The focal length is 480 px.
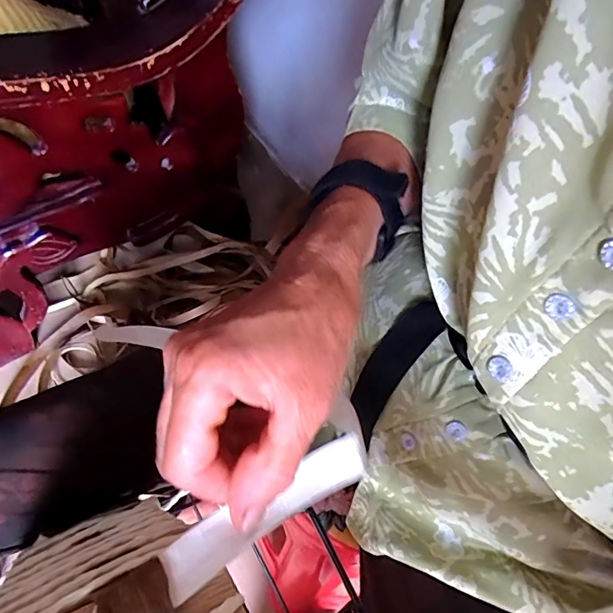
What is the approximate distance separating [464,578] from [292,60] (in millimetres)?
939

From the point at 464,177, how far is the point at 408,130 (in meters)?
0.07

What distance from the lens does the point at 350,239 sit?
0.771 feet

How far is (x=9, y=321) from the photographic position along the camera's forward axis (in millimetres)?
836

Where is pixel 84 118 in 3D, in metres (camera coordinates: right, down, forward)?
(-0.299, -0.247, 0.658)

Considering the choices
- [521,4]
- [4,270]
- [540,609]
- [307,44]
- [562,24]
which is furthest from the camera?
[307,44]

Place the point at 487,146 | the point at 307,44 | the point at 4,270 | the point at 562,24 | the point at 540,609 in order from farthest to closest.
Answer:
1. the point at 307,44
2. the point at 4,270
3. the point at 540,609
4. the point at 487,146
5. the point at 562,24

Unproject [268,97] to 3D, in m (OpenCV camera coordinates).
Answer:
(-0.080, -0.408, 1.015)

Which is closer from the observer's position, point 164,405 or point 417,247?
point 164,405

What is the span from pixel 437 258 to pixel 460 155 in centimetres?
5.6

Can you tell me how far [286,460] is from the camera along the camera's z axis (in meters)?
0.19

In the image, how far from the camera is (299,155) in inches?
44.80

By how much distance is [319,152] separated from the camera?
1.15 metres

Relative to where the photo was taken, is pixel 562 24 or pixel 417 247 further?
pixel 417 247

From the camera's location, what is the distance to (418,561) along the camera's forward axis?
0.35m

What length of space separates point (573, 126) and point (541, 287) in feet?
0.21

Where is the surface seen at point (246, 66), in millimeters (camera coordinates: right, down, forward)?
(-116, -435, 942)

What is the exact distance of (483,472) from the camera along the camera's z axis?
0.29 meters

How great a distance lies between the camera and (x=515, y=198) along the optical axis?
0.686 feet

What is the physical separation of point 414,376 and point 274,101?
85.9cm

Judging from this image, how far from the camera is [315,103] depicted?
107.9 centimetres

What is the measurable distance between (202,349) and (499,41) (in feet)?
0.59

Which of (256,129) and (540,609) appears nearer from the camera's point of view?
(540,609)
